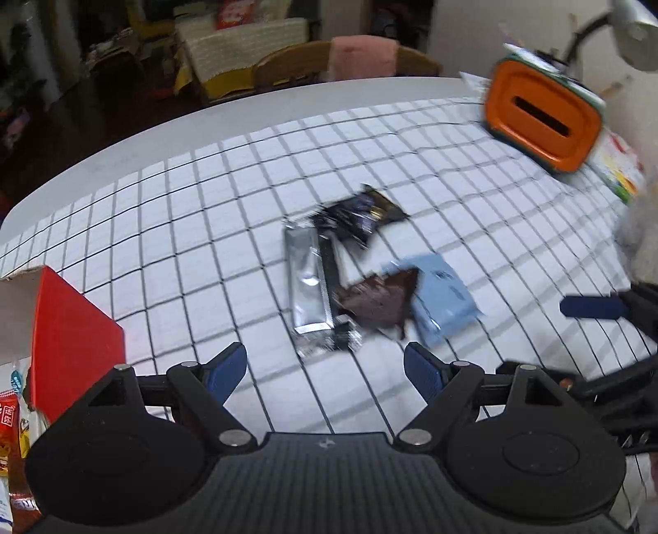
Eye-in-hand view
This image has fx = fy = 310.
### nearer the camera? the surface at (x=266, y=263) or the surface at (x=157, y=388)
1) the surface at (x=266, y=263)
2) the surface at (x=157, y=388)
2

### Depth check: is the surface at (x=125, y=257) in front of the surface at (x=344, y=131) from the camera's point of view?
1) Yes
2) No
1

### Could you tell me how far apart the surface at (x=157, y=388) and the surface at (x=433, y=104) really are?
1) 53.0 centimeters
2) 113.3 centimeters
1

